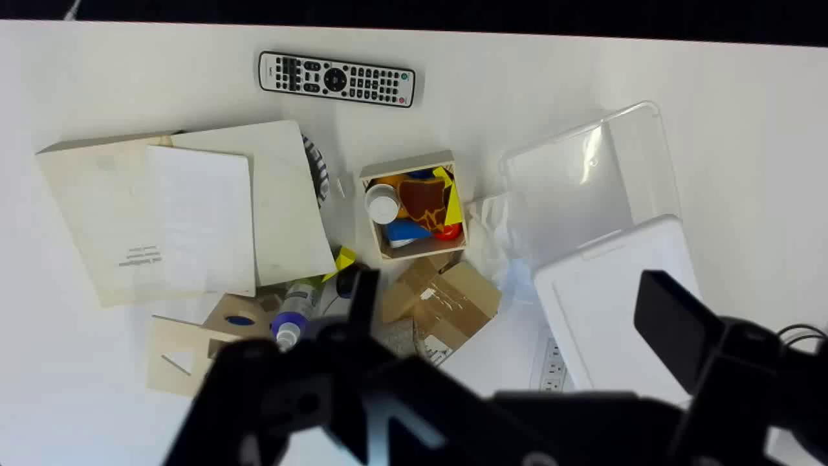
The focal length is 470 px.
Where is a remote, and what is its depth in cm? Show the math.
Position in the image: (300, 75)
Edge pixels: (259, 69), (413, 89)
Size in the image = sqrt((413 - 259)^2 + (89 - 69)^2) = 155 px
True size ≈ 20.4 cm
Distance = focal length * true size / size in the image = 470 * 20.4 / 155 = 61.9 cm
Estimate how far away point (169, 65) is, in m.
0.637
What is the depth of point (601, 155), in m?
0.691
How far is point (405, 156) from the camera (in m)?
0.693
